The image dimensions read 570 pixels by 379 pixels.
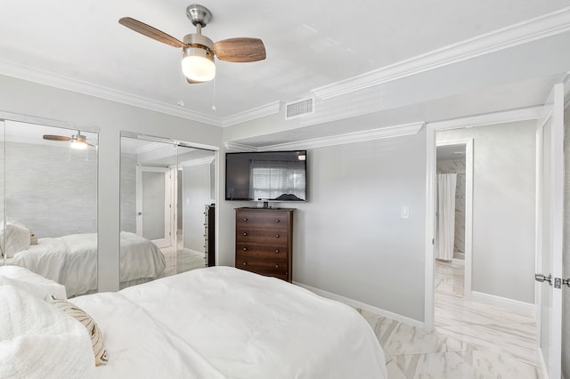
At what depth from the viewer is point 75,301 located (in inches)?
63.6

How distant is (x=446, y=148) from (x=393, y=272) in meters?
2.38

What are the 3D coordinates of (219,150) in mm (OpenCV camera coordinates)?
(-949, -562, 3660)

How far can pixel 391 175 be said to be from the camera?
9.36 feet

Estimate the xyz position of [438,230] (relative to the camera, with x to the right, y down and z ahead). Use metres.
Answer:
(3.01, 0.81, 4.95)

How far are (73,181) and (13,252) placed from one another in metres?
0.73

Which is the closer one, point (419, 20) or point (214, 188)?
point (419, 20)

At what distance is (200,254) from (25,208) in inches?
74.4

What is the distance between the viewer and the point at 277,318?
4.70ft

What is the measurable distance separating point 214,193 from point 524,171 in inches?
155

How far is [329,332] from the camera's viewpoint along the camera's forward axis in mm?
1326

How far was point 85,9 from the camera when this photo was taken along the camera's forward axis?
1474 mm

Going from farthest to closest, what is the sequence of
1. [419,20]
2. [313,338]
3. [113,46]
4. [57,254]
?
1. [57,254]
2. [113,46]
3. [419,20]
4. [313,338]

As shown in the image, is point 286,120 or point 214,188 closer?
point 286,120

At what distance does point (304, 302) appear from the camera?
1669 mm

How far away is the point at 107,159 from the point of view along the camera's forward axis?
104 inches

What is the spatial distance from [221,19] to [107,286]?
108 inches

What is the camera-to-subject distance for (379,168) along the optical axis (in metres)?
2.94

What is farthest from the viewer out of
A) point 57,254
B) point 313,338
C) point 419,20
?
point 57,254

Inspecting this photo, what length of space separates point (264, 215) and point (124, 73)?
219 cm

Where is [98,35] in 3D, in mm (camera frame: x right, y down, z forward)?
(-1266, -1049, 1713)

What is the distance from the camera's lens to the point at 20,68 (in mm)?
2145

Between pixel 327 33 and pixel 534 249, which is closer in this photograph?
pixel 327 33
